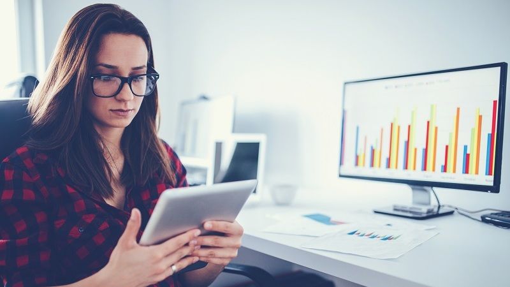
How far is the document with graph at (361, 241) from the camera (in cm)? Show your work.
Endpoints: (302, 246), (438, 232)
True size ≈ 32.3 cm
Apparent size = √((438 − 302)² + (246 − 232)²) = 137 px
Focal length ≈ 380 px
Depth = focal length × true size ÷ apparent size = 380 × 32.3 ÷ 137 = 89.6 cm
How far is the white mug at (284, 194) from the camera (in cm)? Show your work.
Endpoints: (270, 191), (296, 191)
True size ≈ 10.0 cm
Apparent size = 296 − 270 = 26 px
Depth = focal length × true size ÷ apparent size = 380 × 10.0 ÷ 26 = 146.2 cm
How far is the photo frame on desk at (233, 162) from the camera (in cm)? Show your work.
Endpoints: (251, 133), (251, 200)
True size ≈ 28.7 cm
Apparent size = 200 − 133 = 67 px
Depth = focal length × true size ÷ apparent size = 380 × 28.7 ÷ 67 = 162.8 cm
